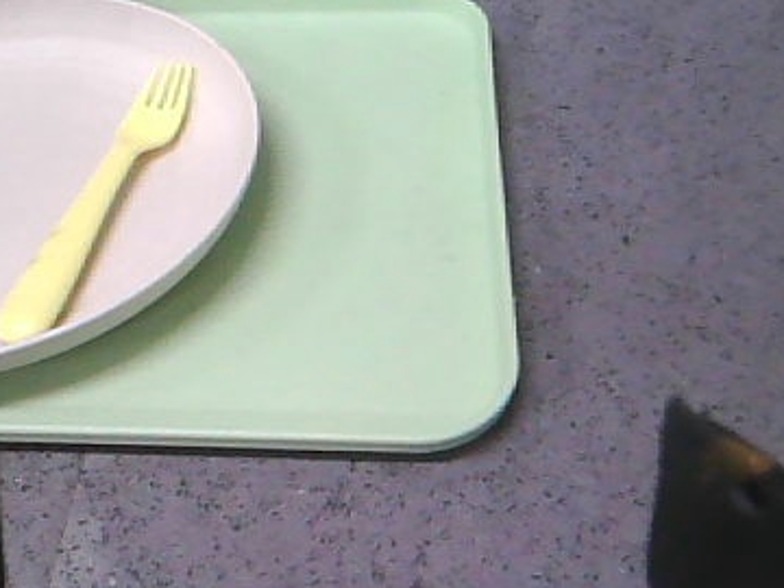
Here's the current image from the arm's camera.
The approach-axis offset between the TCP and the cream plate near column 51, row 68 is 0.391 meters.
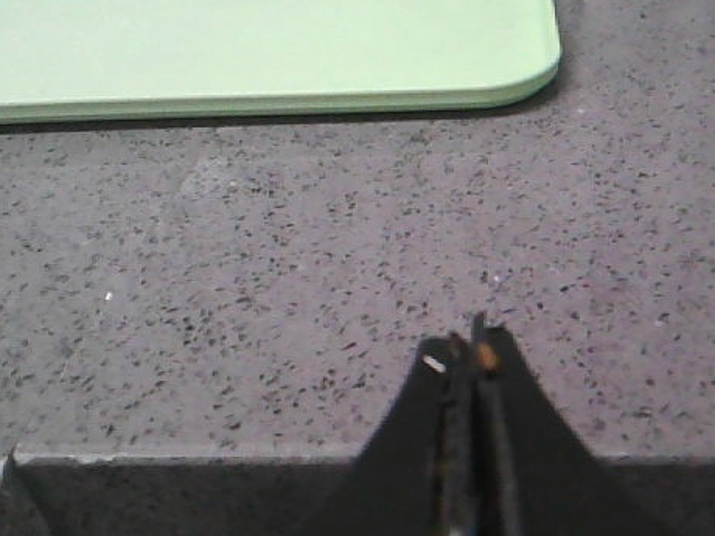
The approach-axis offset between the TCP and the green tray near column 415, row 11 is 0.316 meters.
